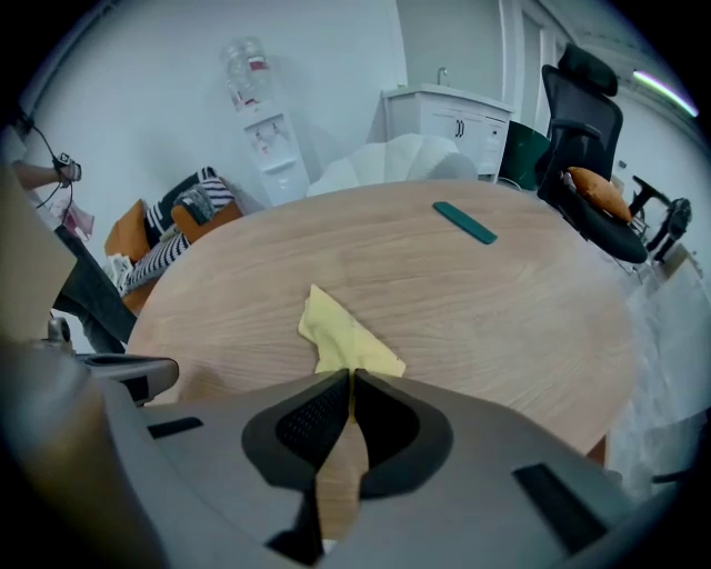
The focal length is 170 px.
Input: Point to the yellow cloth.
Output: (340, 339)
